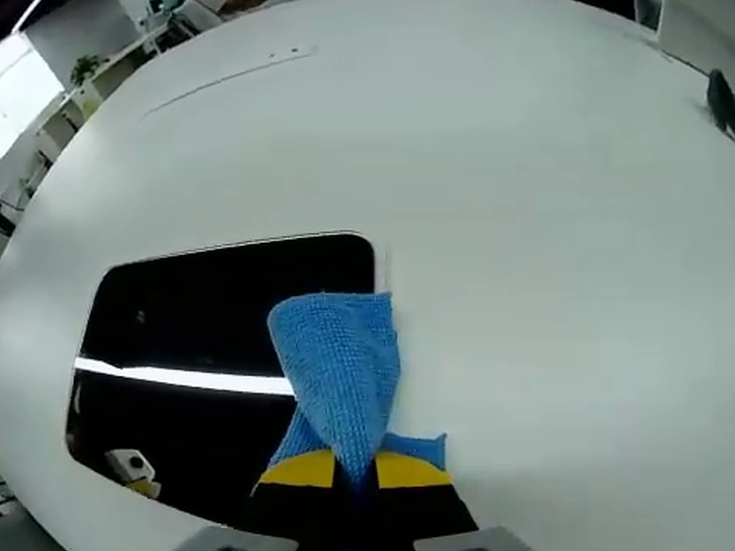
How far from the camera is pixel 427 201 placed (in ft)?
0.597

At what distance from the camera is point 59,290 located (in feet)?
0.690

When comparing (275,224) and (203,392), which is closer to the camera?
(203,392)

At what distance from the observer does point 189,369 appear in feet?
0.488

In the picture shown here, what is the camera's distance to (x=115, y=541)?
0.100m

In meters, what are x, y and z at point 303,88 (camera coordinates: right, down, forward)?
(-0.058, -0.186, 0.276)

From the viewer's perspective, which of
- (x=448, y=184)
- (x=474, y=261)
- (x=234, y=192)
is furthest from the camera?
(x=234, y=192)

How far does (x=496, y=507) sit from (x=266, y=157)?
26.0cm

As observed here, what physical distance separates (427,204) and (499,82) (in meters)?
0.174

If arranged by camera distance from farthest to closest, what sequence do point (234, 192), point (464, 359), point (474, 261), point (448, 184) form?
point (234, 192) → point (448, 184) → point (474, 261) → point (464, 359)

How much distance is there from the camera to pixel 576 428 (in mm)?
112

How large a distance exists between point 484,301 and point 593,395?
7.3 centimetres

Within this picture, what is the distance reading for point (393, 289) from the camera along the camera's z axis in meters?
0.157

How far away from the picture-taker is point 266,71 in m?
0.320

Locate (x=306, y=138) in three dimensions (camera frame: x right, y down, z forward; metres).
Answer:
(-0.045, -0.106, 0.230)

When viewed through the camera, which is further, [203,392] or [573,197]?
[573,197]

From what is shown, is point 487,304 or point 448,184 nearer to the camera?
point 487,304

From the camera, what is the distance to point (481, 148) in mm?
199

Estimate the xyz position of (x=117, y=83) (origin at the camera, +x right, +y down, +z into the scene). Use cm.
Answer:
(-279.7, -238.4, 242.4)

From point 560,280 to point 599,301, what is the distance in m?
0.025

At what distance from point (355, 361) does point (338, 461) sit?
0.109ft

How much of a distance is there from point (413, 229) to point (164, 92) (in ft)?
1.626

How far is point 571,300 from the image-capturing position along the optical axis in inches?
5.56
